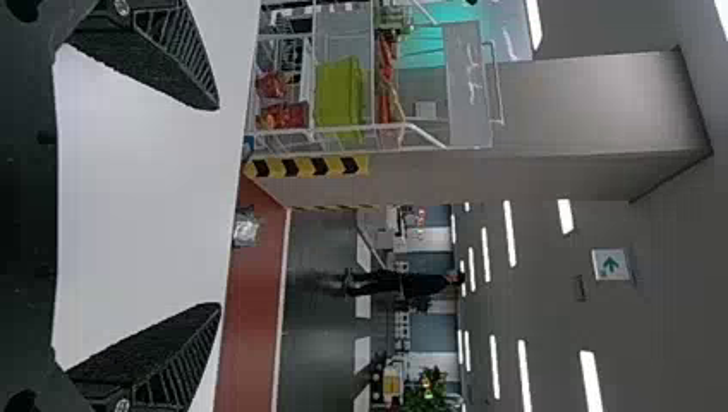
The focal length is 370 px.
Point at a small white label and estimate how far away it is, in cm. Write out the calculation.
Position in the image: (610, 261)
Endpoints: (595, 265), (627, 263)
Size in pixels = sqrt((627 - 595)^2 + (265 - 263)^2) = 32 px
Real size ≈ 23.5 cm
Distance from the camera = focal length * real size / size in pixels = 370 * 23.5 / 32 = 271.7 cm
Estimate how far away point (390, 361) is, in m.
9.720
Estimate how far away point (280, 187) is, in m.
2.720
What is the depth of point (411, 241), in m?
11.764
